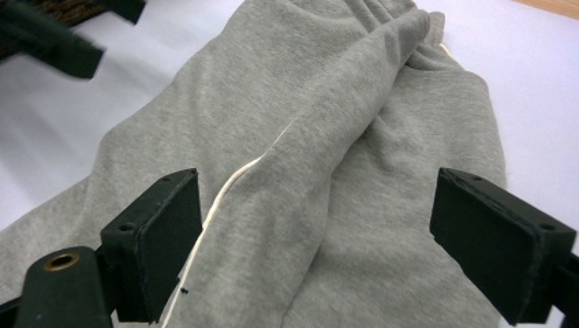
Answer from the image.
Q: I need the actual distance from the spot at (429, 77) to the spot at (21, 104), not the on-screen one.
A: ~33.4 cm
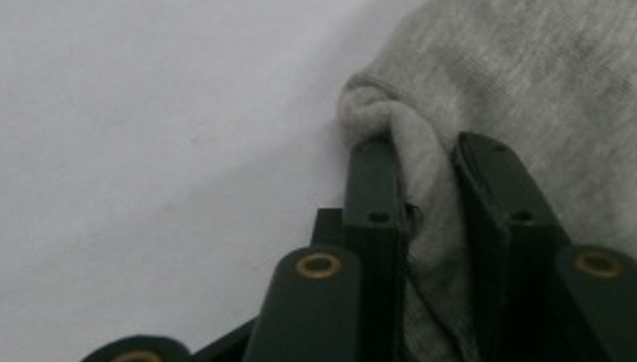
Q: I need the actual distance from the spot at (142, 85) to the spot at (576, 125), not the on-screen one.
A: ~8.7 cm
